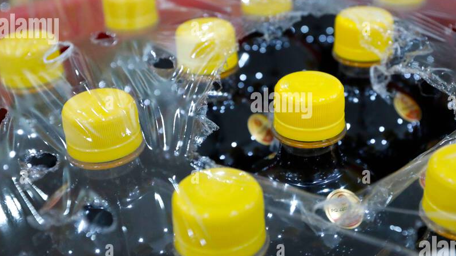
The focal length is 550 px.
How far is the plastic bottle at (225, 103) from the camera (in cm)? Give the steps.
Edges: (224, 19), (226, 165)
True span ≈ 7.9 cm
Span in pixels = √((226 − 224)² + (165 − 19)²) = 146 px
Distance = focal length × true span ÷ span in pixels = 550 × 7.9 ÷ 146 = 29.8 cm
